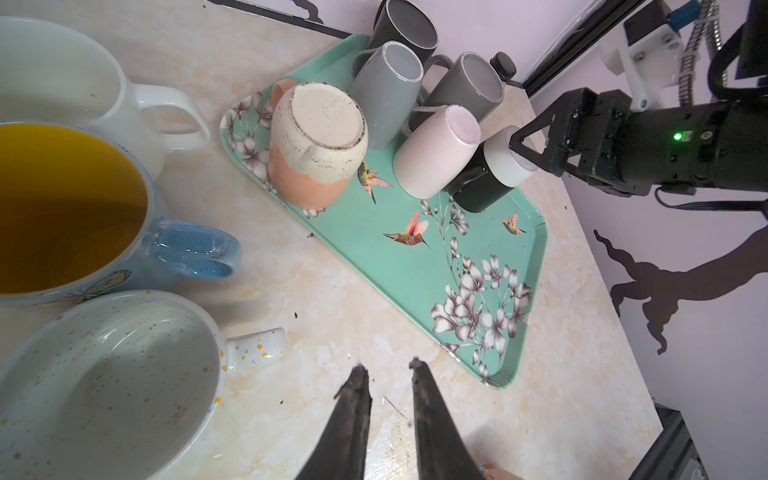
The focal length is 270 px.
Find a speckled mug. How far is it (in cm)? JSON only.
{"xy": [113, 382], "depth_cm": 19.6}
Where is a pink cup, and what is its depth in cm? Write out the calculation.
Pixel: (436, 152)
Opposite edges: (415, 130), (459, 172)
Size in the image = √((459 − 415)² + (172 − 130)²) = 61 px
Actual size ≈ 7.2 cm
Distance = focal length × actual size ÷ size in the image = 270 × 7.2 ÷ 61 = 31.9 cm
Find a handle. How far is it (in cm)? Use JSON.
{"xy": [153, 95], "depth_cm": 19.6}
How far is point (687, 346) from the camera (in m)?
0.510
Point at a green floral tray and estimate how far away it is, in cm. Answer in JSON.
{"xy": [457, 275], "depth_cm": 36.9}
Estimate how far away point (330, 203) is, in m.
0.306
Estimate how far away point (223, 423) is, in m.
0.216
